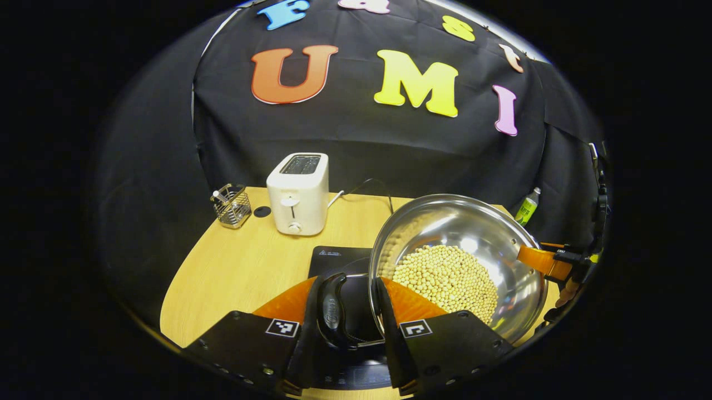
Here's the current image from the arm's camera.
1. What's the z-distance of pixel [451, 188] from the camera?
Close to 69.8 cm.
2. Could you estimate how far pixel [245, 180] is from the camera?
About 60.2 cm from the camera.
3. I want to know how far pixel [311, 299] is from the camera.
Maybe 9.7 cm.
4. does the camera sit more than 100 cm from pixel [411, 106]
No
